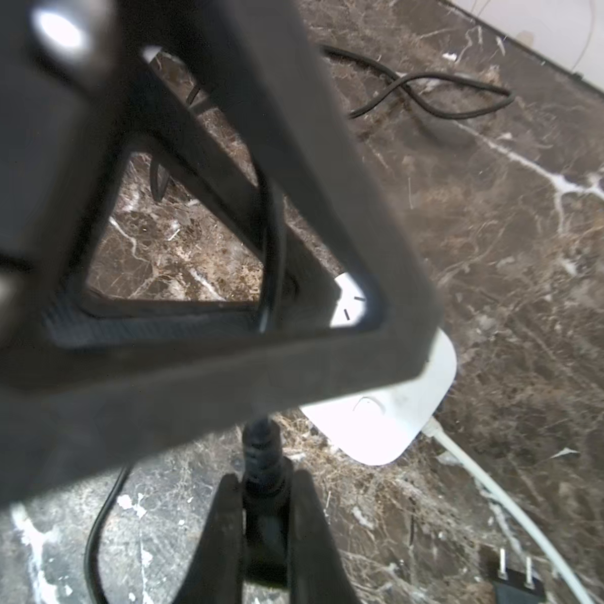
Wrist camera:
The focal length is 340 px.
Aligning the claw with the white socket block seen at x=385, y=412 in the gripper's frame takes 73 millimetres right and 63 millimetres down.
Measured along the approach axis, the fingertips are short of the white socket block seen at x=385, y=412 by 96 millimetres.
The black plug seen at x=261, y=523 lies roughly 15 millimetres from the fingertips.
